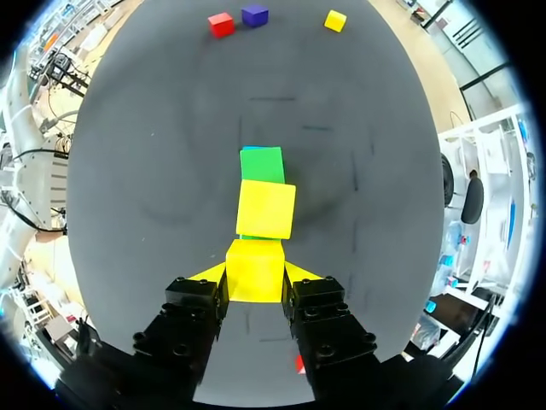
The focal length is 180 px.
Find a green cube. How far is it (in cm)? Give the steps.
Location: (260, 162)
Edge pixels: (241, 167), (282, 164)
Apparent span = sqrt((282 - 241)^2 + (167 - 164)^2) = 41 px
Actual span ≈ 2.9 cm
Depth = focal length * actual span / apparent span = 180 * 2.9 / 41 = 12.7 cm
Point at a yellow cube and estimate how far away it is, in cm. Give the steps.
Location: (266, 202)
Edge pixels: (263, 237), (269, 182)
Apparent span = sqrt((269 - 263)^2 + (237 - 182)^2) = 55 px
Actual span ≈ 3.0 cm
Depth = focal length * actual span / apparent span = 180 * 3.0 / 55 = 9.8 cm
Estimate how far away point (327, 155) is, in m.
0.185
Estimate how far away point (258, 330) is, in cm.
18.5
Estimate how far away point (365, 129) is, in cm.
18.6
